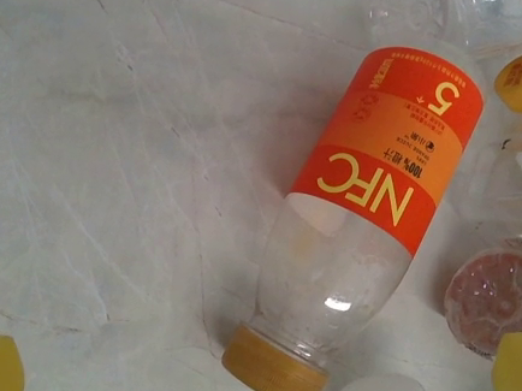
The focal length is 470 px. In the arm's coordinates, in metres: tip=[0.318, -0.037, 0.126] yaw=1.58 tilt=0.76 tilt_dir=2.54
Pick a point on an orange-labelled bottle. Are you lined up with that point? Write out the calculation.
Orange-labelled bottle: pixel (380, 167)
Spot straight below the gripper: (126, 304)
Gap right in the picture ≈ 0.079 m
Gap up in the picture ≈ 0.052 m
Picture right, in the arm's axes = (cos(yaw), sin(yaw)) = (cos(1.58), sin(1.58)) = (-0.009, 1.000)
Picture up, in the arm's axes = (-sin(yaw), cos(yaw)) = (-1.000, -0.009)
Move = gap right × picture right + gap up × picture up = 0.079 × (-0.009, 1.000) + 0.052 × (-1.000, -0.009) = (-0.053, 0.079) m
Goal = tip + move = (0.318, -0.037) + (-0.053, 0.079) = (0.265, 0.042) m
Length of the move = √((-0.053)² + 0.079²) = 0.095 m
Lined up (within 0.02 m)? 0.095 ≥ 0.02, so no
